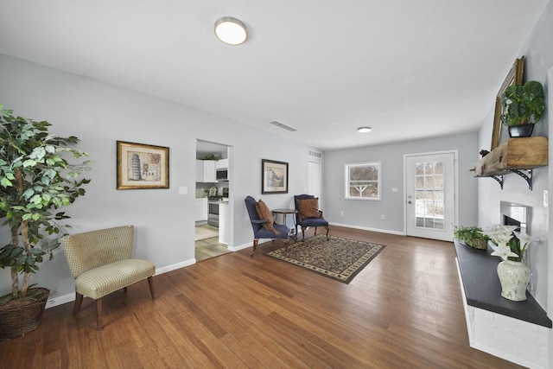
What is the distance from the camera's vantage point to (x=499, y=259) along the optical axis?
2318 millimetres

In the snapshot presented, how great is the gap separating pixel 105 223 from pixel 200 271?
134 cm

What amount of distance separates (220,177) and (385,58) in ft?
17.1

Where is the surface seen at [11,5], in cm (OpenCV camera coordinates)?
(-180, -122, 138)

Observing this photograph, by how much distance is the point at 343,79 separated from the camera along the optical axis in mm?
2287

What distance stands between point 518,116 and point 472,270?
1517 millimetres

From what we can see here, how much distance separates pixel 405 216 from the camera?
5.11 metres

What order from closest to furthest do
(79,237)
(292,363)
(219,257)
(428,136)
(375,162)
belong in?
(292,363) → (79,237) → (219,257) → (428,136) → (375,162)

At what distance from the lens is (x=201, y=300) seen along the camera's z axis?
2.24 m

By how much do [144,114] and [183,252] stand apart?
205 cm

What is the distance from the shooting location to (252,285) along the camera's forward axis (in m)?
2.56

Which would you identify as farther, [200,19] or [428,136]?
[428,136]

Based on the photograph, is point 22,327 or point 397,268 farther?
point 397,268

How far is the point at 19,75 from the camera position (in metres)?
1.95

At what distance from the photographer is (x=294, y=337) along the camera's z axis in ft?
5.57

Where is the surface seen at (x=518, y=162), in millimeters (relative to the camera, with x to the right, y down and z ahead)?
(1632, -145, 1361)

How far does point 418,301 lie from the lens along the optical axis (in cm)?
223

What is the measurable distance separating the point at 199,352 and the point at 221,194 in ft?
16.3

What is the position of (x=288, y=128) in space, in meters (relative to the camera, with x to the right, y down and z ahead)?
(0.24, -1.18, 4.24)

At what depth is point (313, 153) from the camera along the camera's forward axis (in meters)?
6.11

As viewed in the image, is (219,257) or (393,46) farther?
(219,257)

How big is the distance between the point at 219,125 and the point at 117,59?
5.45 feet

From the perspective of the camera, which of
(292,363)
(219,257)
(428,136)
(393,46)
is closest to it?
(292,363)
